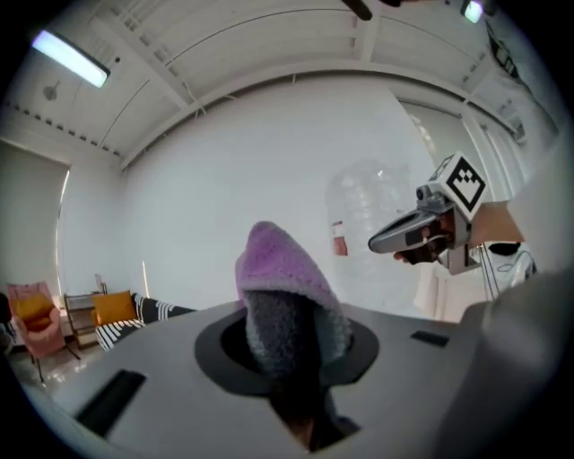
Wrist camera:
The bottle at pixel x=371, y=215 and pixel x=176, y=143 sit about 203 cm from each other.
Pixel x=324, y=247 and pixel x=231, y=216 sit about 67 cm from each other.
Pixel x=333, y=107 and pixel x=213, y=283 sit about 172 cm from each other.
Pixel x=331, y=142 and pixel x=220, y=199 sit about 93 cm from each other.
The bottle at pixel x=371, y=215 is at a depth of 32 cm.
The scene depth at pixel x=176, y=143 is 119 cm.
Seen from the camera, pixel x=324, y=247 lies at a depth of 79 cm.
Pixel x=213, y=283 has a depth from the camera of 92 cm.
